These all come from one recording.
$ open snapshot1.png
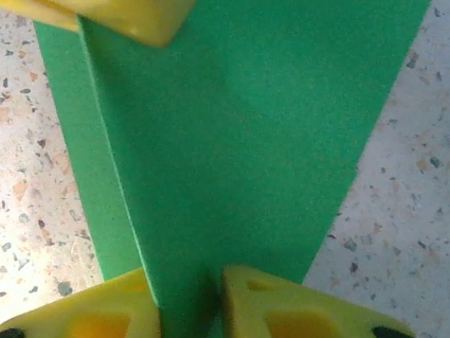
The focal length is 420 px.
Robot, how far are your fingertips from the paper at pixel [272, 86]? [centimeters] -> around 5.2 centimetres
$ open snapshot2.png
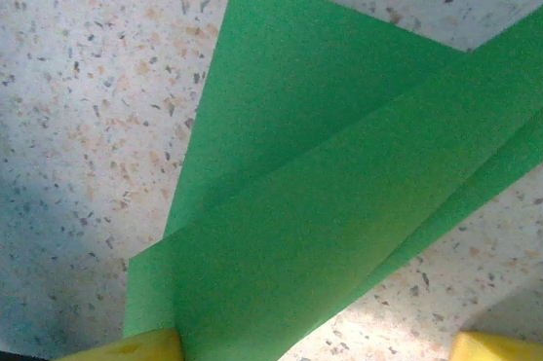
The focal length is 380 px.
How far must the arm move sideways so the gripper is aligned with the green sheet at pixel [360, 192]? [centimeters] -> 0.8 centimetres to the right
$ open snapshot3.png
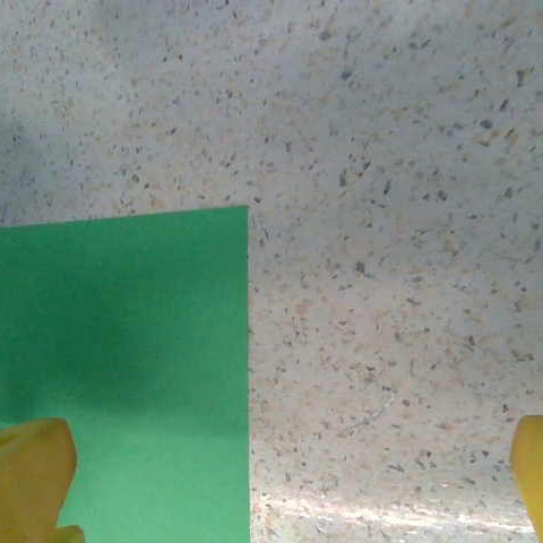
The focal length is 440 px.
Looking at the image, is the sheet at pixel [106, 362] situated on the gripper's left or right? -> left
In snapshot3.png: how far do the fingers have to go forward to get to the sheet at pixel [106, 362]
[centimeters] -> around 10.0 centimetres
